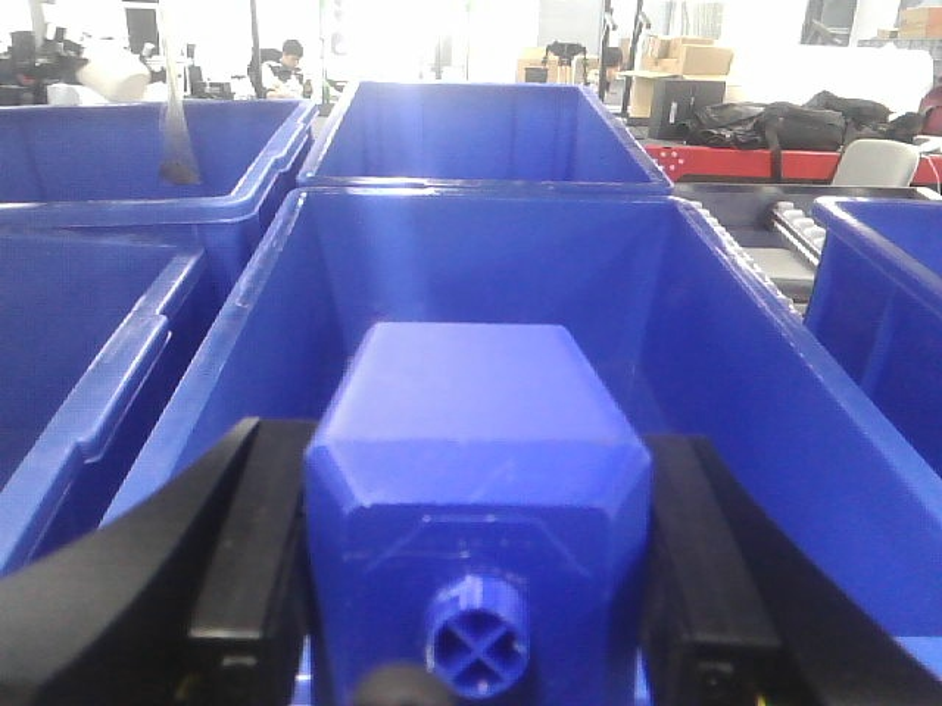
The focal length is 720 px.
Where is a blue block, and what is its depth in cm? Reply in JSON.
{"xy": [471, 427], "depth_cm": 9.0}
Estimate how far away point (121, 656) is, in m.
0.065
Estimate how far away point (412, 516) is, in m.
0.079
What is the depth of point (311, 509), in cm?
8.8
